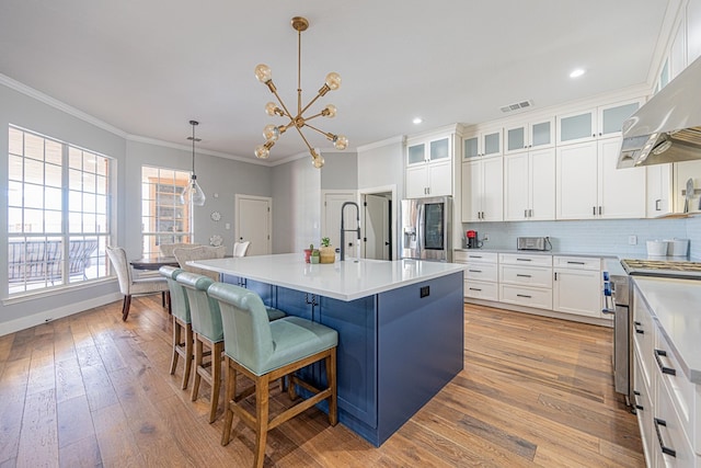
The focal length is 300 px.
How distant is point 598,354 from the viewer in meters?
2.76

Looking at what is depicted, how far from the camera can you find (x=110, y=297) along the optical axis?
4.82 m

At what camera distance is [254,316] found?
4.59 ft

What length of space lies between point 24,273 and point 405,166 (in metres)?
5.48

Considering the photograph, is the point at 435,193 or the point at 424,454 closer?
the point at 424,454

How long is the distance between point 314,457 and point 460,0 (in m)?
3.07

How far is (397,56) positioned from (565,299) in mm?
3477

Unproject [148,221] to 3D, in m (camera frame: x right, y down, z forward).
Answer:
(-3.70, -0.22, 5.46)

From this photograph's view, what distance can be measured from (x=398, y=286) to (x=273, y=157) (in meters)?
5.83

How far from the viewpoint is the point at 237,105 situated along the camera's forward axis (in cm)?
396

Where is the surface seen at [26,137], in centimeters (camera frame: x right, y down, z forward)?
(-403, -120, 371)

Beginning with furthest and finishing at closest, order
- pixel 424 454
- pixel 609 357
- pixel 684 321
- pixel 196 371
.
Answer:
pixel 609 357
pixel 196 371
pixel 424 454
pixel 684 321

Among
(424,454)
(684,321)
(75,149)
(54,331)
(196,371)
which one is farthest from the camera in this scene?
(75,149)

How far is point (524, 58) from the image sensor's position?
2.87m

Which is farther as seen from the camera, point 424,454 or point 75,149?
point 75,149

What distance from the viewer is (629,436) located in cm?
168

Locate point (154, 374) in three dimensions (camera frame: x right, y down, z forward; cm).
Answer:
(-161, 115, 245)

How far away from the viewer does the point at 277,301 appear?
7.70ft

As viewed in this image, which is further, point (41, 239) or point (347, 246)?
point (347, 246)

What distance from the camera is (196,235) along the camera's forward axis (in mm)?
5980

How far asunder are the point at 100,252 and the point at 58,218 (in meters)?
0.83

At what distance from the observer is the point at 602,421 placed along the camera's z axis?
71.7 inches

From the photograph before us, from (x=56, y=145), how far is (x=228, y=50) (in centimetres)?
323
